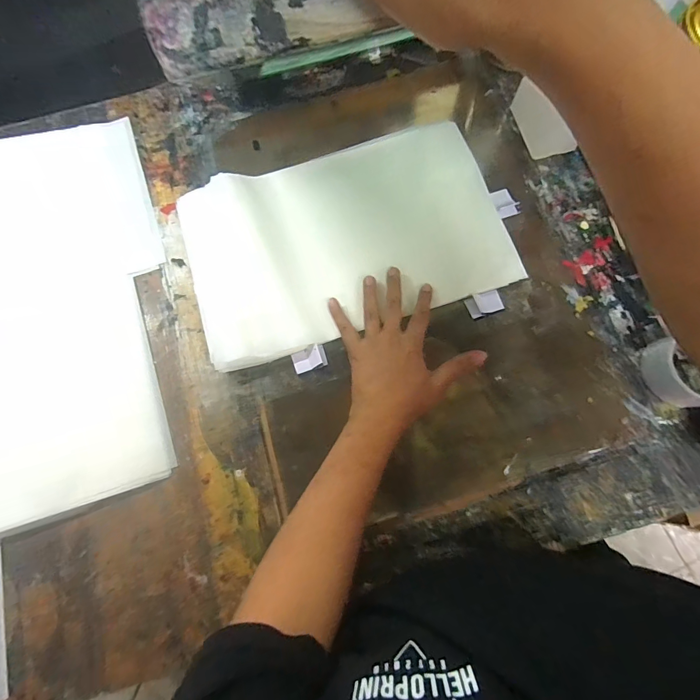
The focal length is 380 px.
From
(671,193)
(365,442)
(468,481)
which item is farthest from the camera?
(468,481)

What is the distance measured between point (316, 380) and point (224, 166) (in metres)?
0.332

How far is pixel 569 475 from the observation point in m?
0.422

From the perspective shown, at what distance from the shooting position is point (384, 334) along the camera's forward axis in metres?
0.436

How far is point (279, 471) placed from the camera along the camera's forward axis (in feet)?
1.439

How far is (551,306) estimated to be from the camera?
18.54 inches

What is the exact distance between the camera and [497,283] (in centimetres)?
47.5

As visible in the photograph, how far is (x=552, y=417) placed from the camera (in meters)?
0.444

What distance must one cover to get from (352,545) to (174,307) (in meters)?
0.352

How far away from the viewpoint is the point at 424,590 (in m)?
0.388

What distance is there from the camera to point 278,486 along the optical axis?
434 millimetres

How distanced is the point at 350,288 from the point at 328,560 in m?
0.297

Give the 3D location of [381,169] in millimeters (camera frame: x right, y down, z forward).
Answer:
(42, -239, 505)

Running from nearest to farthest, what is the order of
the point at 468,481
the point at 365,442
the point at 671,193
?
the point at 671,193 < the point at 365,442 < the point at 468,481

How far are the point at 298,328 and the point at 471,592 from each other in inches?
13.19

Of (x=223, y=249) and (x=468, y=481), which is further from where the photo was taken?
(x=468, y=481)

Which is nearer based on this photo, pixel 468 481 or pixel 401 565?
pixel 401 565

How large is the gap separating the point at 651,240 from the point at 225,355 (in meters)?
0.381

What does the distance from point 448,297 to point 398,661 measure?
36.3cm

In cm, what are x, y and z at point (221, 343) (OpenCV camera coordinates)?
(-14.6, -0.8, 43.3)

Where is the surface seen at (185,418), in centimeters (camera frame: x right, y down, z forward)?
(-19.4, 8.1, 45.0)

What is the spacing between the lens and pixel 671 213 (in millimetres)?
180

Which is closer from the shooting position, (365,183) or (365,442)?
(365,442)
